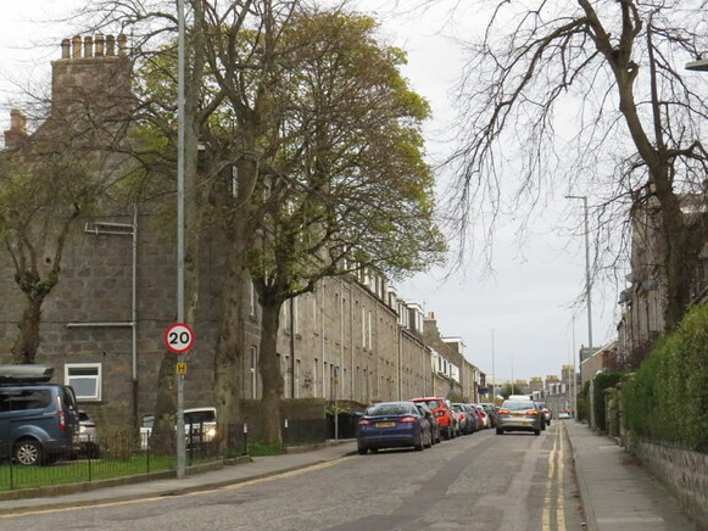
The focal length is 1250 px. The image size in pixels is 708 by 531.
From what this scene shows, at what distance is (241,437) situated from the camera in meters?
32.8

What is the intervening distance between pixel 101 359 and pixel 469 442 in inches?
517

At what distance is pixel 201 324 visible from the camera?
141 feet

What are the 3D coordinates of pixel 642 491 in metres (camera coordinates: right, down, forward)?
(5.07, 3.97, 21.88)

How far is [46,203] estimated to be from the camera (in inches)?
1293

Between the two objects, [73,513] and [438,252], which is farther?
[438,252]

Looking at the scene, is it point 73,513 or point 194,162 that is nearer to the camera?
point 73,513

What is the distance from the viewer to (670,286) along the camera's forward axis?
81.8 feet

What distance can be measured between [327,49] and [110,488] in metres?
15.5

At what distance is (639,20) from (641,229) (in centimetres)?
423

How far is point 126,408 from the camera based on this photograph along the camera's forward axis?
135ft

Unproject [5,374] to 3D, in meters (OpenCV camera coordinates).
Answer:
(-8.66, 2.71, 31.39)

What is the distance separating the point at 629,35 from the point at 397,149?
12.4m

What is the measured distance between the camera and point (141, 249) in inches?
1696

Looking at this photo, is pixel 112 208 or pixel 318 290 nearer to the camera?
pixel 112 208

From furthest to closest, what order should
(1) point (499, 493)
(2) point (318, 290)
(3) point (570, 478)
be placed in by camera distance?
1. (2) point (318, 290)
2. (3) point (570, 478)
3. (1) point (499, 493)

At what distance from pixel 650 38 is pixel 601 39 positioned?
0.99m

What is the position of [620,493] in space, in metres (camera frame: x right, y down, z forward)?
(4.62, 3.96, 21.60)

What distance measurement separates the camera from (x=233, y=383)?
1399 inches

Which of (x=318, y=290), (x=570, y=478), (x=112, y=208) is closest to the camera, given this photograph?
(x=570, y=478)

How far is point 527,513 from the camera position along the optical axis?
19620 millimetres

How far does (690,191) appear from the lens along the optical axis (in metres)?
25.0

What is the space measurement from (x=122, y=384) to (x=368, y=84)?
13.8m
